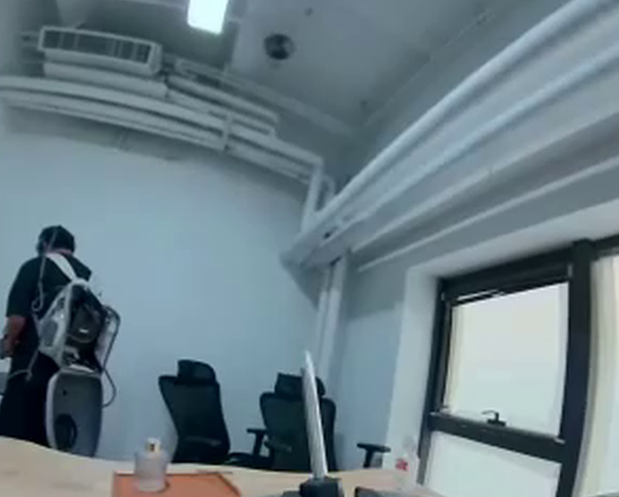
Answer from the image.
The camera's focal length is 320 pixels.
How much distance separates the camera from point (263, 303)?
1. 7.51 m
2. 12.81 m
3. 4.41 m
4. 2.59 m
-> 4.
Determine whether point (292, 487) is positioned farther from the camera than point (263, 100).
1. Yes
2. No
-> 2.
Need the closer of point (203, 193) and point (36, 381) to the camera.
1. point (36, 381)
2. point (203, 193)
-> 1.
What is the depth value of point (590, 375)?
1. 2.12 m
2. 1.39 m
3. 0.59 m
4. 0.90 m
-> 4.
